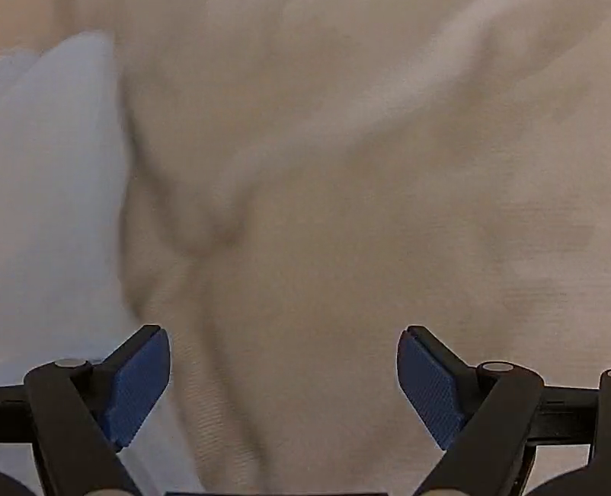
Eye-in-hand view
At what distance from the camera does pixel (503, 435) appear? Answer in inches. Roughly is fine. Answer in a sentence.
The camera sees pixel (503, 435) at a depth of 3 inches.
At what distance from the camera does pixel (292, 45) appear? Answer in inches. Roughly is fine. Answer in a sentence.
The camera sees pixel (292, 45) at a depth of 10 inches.
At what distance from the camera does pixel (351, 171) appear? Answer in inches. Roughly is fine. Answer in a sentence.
The camera sees pixel (351, 171) at a depth of 9 inches.
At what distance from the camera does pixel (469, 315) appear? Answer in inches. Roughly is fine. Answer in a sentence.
The camera sees pixel (469, 315) at a depth of 8 inches.
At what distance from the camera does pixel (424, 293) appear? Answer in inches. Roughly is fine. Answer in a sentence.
The camera sees pixel (424, 293) at a depth of 8 inches.
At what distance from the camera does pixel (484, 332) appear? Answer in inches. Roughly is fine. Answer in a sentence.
The camera sees pixel (484, 332) at a depth of 7 inches.
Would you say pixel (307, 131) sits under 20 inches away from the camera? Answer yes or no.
Yes.
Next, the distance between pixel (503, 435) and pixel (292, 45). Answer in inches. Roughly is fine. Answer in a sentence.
The estimated distance from pixel (292, 45) to pixel (503, 435) is 9 inches.
